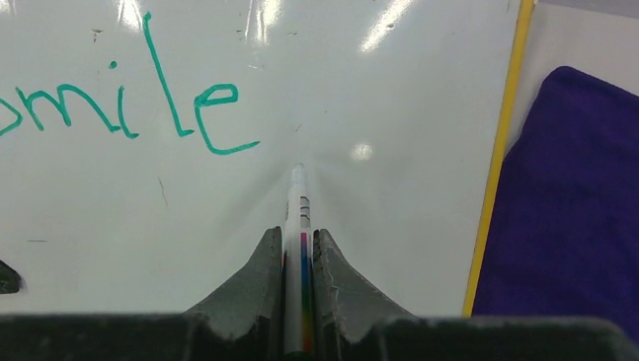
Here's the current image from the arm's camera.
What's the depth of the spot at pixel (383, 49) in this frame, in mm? It's 209 mm away.
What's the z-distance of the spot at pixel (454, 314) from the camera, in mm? Roughly 285 mm from the viewpoint.
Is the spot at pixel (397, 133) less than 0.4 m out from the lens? Yes.
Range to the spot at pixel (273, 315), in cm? Its depth is about 8.6 cm.
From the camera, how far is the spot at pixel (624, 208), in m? Its depth is about 0.375 m.
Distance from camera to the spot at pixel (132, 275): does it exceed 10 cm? Yes.
